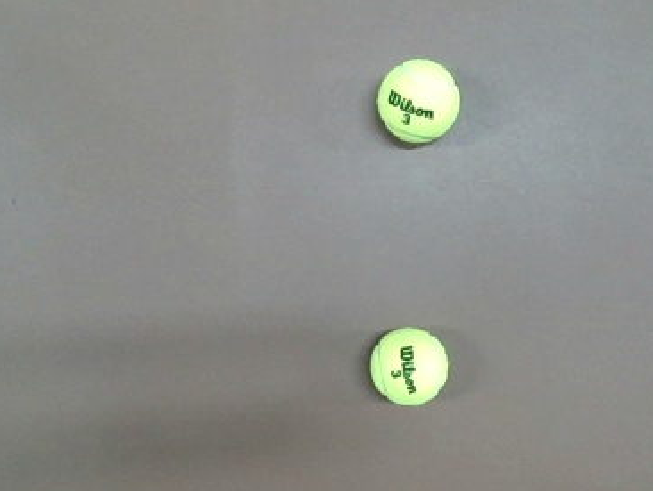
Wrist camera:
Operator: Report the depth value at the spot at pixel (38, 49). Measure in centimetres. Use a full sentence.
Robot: The distance between the lens and the spot at pixel (38, 49) is 65 cm.
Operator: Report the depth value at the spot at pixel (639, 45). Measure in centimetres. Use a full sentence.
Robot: The distance between the lens and the spot at pixel (639, 45) is 62 cm.
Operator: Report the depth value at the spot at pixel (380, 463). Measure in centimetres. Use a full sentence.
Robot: The distance between the lens and the spot at pixel (380, 463) is 65 cm.
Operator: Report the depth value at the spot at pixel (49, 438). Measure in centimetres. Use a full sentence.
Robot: The distance between the lens and the spot at pixel (49, 438) is 66 cm.
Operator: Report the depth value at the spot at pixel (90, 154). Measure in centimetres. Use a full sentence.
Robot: The distance between the lens and the spot at pixel (90, 154) is 65 cm.
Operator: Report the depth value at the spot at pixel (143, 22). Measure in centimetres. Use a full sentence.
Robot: The distance between the lens and the spot at pixel (143, 22) is 64 cm.
